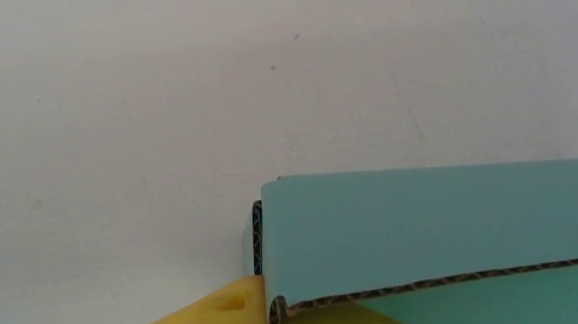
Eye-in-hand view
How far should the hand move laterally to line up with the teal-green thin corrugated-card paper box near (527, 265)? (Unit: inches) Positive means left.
-1.6
